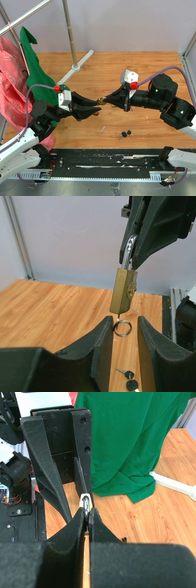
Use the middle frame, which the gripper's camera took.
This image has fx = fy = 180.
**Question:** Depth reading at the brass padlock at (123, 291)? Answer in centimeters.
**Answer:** It's about 11.7 cm away.

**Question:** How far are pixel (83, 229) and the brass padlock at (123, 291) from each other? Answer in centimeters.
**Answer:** Approximately 71.8 cm.

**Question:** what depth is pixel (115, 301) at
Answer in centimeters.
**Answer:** Looks like 12.0 cm.

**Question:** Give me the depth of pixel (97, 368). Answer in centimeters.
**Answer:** 7.5 cm, roughly.

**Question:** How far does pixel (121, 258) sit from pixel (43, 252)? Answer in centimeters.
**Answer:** About 84.5 cm apart.

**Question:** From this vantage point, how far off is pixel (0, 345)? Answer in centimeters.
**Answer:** Depth: 57.9 cm.

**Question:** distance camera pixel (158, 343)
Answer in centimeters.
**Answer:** Its depth is about 8.2 cm.

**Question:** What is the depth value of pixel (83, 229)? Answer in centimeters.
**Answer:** Close to 77.7 cm.

